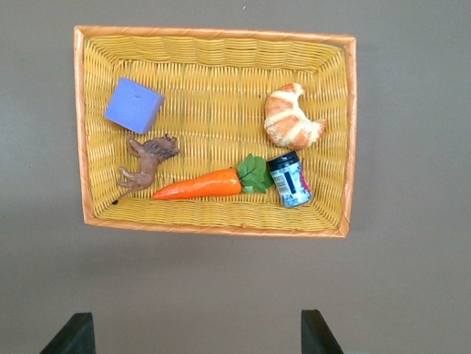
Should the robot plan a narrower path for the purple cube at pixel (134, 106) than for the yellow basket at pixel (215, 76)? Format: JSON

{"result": "yes"}

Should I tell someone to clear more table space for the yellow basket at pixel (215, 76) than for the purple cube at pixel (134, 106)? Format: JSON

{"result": "yes"}

